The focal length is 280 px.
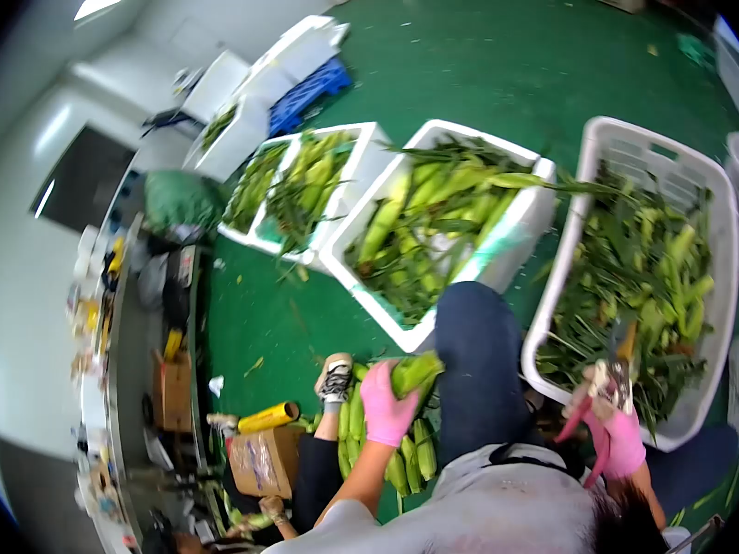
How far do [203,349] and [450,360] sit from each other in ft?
6.70

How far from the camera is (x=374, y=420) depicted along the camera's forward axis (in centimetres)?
43.1

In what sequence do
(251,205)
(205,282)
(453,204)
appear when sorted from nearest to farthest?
(453,204)
(251,205)
(205,282)

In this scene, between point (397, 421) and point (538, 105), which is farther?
point (538, 105)

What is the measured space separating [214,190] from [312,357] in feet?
5.51

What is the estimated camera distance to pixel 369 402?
44.6 cm

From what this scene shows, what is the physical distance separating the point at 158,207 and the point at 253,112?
103.7 centimetres

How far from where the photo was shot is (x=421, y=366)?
41.6cm

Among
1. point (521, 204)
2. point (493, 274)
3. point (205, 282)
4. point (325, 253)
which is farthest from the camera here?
point (205, 282)

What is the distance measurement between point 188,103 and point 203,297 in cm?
170.6

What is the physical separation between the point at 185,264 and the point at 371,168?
177.2cm

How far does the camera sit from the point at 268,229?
3.453 feet

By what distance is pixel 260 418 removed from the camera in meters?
1.17

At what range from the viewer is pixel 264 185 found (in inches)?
49.49

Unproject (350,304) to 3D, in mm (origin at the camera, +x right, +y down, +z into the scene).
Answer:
(-78, 115, 1170)

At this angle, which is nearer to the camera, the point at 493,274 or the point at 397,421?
the point at 397,421

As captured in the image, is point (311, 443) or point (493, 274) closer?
point (493, 274)

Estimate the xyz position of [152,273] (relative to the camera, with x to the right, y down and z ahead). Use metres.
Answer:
(-1.919, -0.018, 1.974)

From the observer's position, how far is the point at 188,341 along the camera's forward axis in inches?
66.33

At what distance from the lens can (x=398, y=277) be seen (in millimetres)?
821

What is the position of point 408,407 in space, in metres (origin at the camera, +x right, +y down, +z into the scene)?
(0.066, 0.220, 0.439)

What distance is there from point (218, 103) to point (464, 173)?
2.10 metres

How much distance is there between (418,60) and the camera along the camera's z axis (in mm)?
1483
